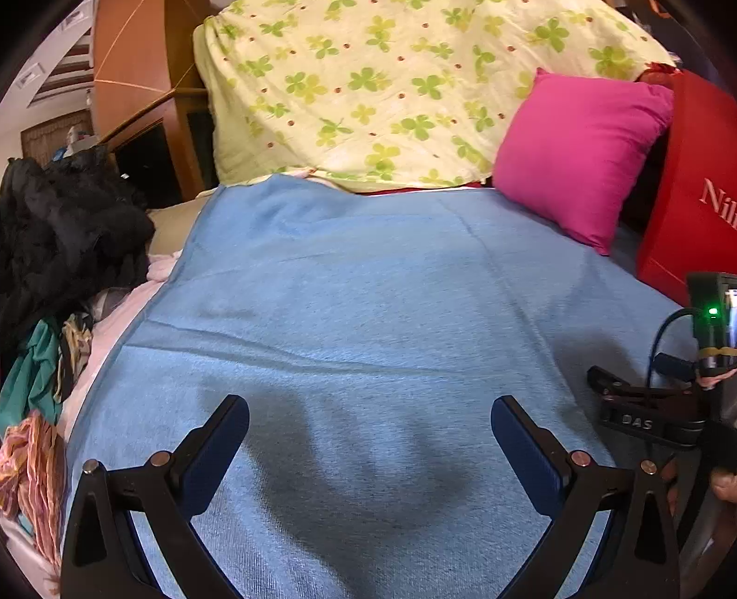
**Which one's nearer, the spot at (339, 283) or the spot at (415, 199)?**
I'd say the spot at (339, 283).

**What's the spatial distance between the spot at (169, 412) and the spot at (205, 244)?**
Roughly 0.380 m.

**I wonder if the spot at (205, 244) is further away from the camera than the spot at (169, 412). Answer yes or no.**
Yes.

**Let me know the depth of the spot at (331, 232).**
The spot at (331, 232) sits about 0.466 m away.

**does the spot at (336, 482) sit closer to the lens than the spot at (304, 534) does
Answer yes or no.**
No.

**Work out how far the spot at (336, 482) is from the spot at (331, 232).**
Looks like 0.388 m.

